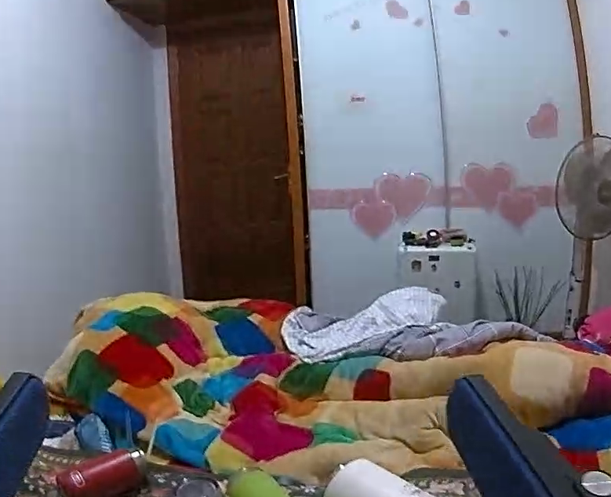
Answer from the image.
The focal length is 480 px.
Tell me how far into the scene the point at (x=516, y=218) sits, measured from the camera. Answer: The point at (x=516, y=218) sits about 2.25 meters away.
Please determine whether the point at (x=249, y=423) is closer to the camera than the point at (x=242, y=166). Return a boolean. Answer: true
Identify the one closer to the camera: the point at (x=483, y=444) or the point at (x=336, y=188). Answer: Going with the point at (x=483, y=444).
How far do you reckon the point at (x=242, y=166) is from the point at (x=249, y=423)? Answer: Estimated: 2.37 meters.
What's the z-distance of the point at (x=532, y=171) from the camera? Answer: That's 2.20 meters.
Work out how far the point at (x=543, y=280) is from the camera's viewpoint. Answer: 2.25 meters from the camera.
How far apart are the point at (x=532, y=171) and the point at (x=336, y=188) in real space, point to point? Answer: Approximately 1.01 meters.
